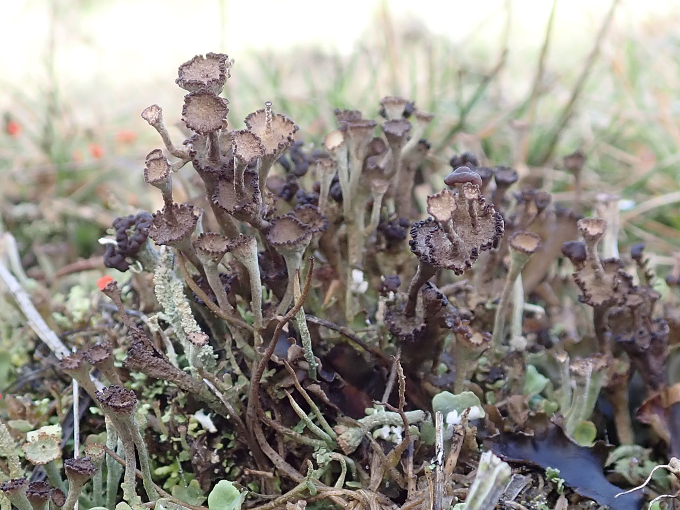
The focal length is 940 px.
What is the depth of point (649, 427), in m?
0.10
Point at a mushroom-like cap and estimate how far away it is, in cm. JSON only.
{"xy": [463, 228], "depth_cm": 8.2}
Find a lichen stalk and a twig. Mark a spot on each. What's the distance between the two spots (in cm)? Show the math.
Lichen stalk: at (304, 333), depth ≈ 9.1 cm
Twig: at (257, 377), depth ≈ 9.0 cm
Gap in the image plane ≈ 0.6 cm
Depth gap = 9.1 - 9.0 = 0.1 cm
Total distance = √(gap in the image plane² + depth gap²) = √(0.6² + 0.1²) = 0.6 cm
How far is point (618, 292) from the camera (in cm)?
9.7
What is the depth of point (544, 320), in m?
0.12
